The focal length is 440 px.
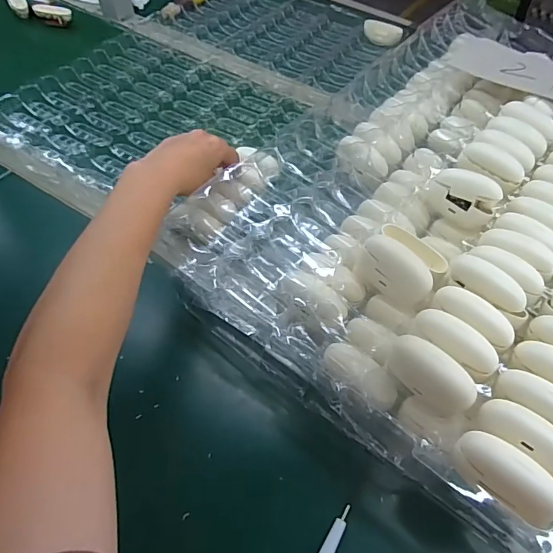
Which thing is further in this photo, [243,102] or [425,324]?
[243,102]

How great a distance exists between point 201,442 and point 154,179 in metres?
0.232

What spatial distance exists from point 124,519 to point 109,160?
0.439 metres

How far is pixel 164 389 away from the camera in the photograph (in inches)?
16.39

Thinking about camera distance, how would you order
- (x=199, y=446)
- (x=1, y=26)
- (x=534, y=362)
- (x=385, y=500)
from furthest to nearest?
(x=1, y=26) → (x=199, y=446) → (x=385, y=500) → (x=534, y=362)

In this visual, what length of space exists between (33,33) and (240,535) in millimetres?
886

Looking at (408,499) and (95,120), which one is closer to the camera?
(408,499)

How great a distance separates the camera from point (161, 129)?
63.9 cm

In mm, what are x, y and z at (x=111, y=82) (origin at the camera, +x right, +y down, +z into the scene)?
(-245, -295, 701)

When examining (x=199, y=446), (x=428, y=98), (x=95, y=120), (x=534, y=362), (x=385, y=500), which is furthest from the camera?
(x=95, y=120)

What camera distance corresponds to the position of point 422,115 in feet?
1.734

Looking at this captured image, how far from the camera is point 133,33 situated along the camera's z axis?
0.784 meters

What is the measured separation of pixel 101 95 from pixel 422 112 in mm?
464

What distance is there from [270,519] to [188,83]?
0.620 metres

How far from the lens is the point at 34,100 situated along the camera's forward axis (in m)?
0.652

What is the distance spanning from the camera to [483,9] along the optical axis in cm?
61.3

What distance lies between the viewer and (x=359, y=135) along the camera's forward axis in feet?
1.684

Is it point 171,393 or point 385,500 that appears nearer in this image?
point 385,500

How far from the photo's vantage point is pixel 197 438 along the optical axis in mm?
394

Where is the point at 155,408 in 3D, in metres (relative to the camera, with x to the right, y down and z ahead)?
(-0.104, 0.117, 0.403)

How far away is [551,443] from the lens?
0.895ft

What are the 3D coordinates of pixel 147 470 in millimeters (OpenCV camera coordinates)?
(-101, 156, 368)

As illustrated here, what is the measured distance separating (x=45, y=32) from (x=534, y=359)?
0.928 meters
